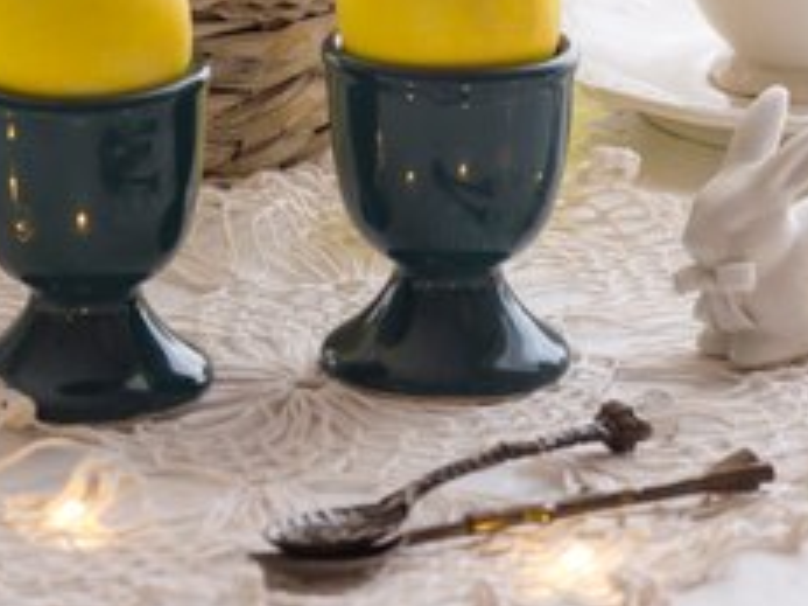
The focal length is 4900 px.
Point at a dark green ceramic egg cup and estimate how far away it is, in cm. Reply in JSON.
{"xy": [449, 218], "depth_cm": 100.5}
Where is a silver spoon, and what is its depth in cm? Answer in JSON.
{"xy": [515, 516], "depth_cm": 95.6}
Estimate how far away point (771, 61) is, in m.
1.195
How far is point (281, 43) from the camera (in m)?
1.138
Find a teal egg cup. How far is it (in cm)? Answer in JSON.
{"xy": [85, 239], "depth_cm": 99.5}
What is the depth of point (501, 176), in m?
1.003
